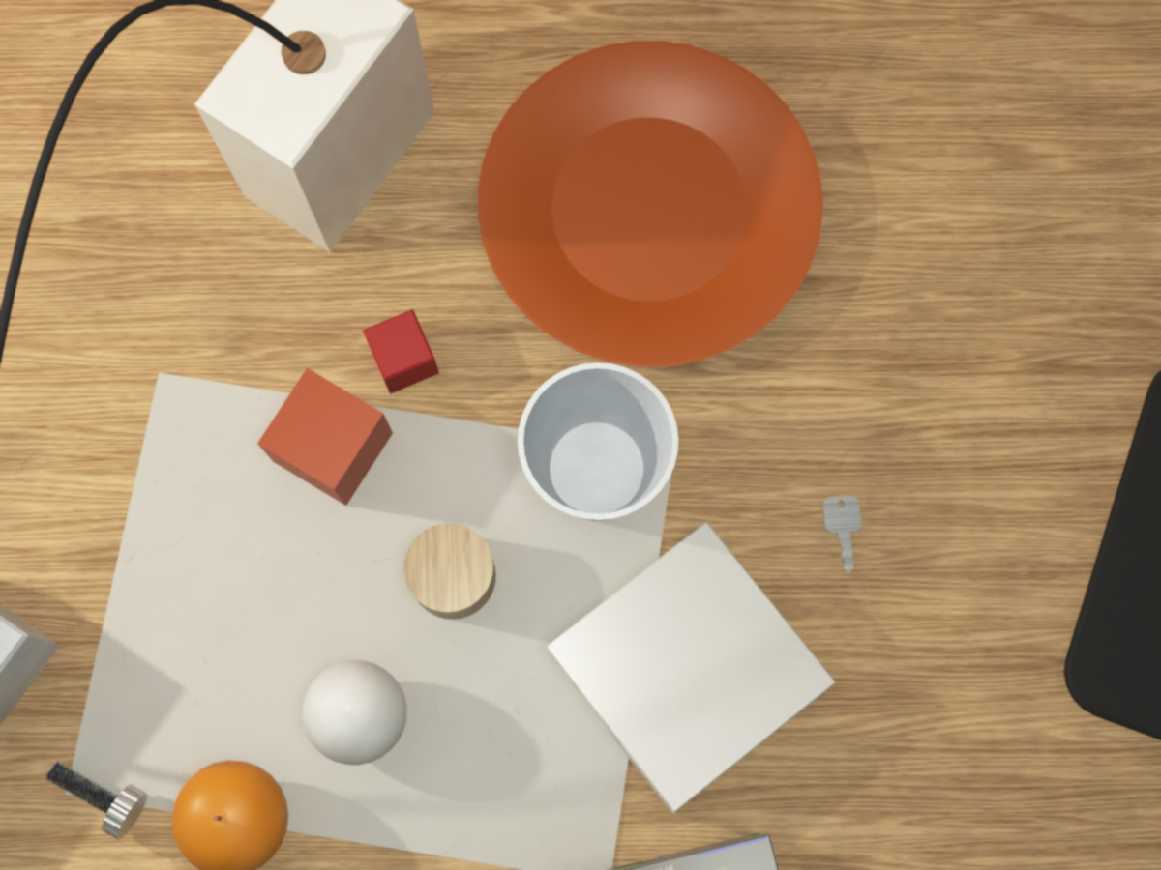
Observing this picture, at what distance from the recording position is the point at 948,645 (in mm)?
968

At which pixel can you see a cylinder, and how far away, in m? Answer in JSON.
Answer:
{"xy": [450, 570], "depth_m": 0.939}

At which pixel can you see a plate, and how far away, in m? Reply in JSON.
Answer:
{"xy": [649, 203], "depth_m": 1.022}

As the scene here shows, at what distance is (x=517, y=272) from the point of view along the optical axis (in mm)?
1001

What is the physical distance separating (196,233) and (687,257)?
0.967 ft

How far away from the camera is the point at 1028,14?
3.456ft

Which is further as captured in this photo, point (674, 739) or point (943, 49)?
point (943, 49)

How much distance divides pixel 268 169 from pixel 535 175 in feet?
0.570

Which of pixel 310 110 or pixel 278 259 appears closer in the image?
pixel 310 110

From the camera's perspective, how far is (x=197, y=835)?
35.05 inches

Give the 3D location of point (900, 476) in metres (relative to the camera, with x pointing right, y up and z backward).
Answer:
(0.186, -0.024, -0.990)

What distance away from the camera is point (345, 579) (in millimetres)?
975

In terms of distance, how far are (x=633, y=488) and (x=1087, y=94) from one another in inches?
14.72

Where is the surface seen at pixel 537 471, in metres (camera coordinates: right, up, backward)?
(-0.024, -0.020, -0.938)

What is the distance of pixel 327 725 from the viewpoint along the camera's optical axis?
2.965 feet

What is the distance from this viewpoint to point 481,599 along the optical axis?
945 millimetres

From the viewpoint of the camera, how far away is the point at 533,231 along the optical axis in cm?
101.3

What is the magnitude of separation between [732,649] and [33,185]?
0.436 metres
